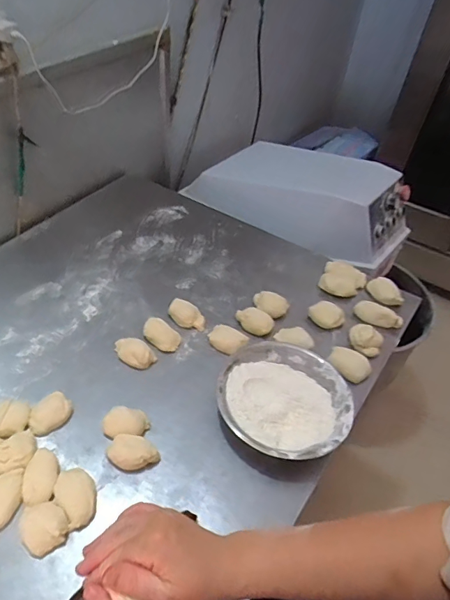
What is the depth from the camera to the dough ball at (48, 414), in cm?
64.1
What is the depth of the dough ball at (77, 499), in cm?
55.6
